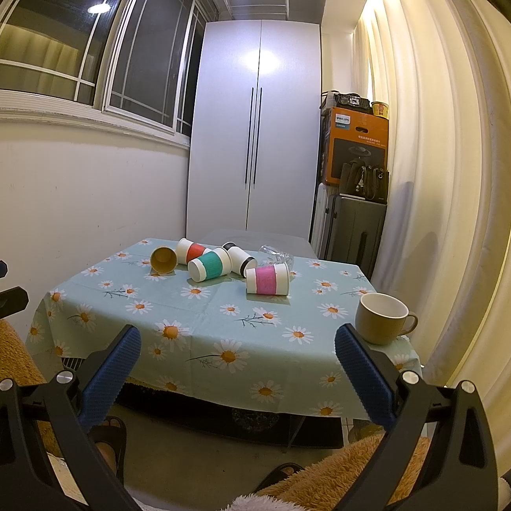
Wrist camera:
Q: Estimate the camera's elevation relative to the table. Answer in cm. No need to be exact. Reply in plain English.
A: It's 25cm up.
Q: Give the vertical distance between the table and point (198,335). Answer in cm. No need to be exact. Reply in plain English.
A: It's 0cm up.
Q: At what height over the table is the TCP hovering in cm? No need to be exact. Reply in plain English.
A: I'd estimate 17cm.
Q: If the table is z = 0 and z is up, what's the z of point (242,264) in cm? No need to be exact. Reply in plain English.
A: Its height is 4cm.
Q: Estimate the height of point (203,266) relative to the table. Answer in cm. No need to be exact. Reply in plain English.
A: Its height is 4cm.
